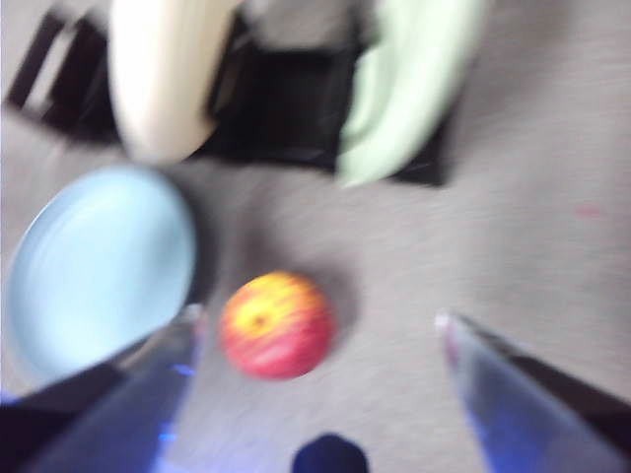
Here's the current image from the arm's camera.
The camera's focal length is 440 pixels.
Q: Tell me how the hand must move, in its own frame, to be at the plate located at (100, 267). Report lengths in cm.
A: Shift 20.6 cm left, 10.5 cm down and 26.0 cm forward.
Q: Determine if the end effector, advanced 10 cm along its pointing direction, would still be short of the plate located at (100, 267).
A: yes
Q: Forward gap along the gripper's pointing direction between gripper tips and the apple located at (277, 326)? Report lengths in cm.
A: 12.1 cm or so.
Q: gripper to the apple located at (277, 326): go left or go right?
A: Left, that's it.
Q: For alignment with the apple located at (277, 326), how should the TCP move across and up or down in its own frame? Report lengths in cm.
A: To center the apple located at (277, 326) on the tool axis, the gripper moves 2.8 cm left and 8.1 cm down.
